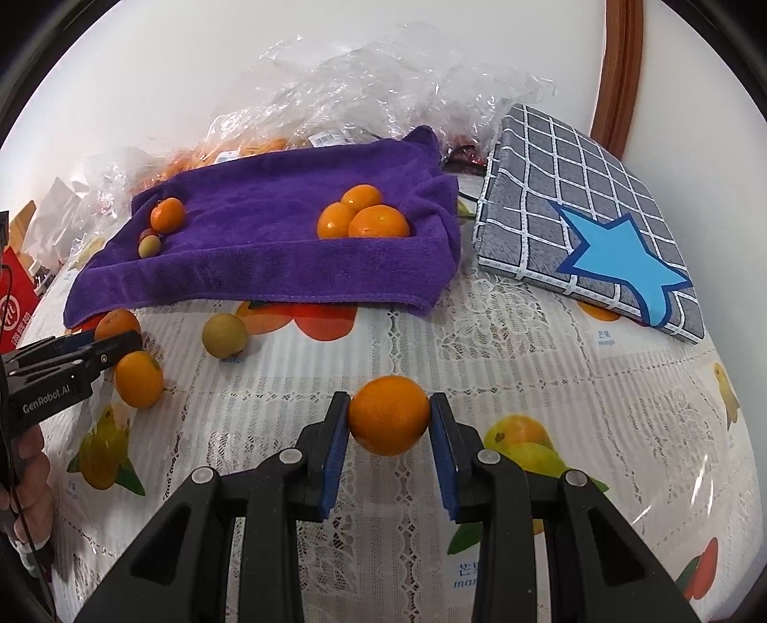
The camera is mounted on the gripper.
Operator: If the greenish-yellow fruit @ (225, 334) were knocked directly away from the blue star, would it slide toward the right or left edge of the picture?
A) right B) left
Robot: B
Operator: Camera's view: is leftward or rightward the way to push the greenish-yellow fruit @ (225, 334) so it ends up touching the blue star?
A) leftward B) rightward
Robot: B
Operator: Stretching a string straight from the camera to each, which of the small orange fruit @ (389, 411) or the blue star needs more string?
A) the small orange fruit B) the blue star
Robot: B
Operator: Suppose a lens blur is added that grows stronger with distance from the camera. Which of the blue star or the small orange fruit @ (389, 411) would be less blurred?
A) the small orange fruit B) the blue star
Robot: A
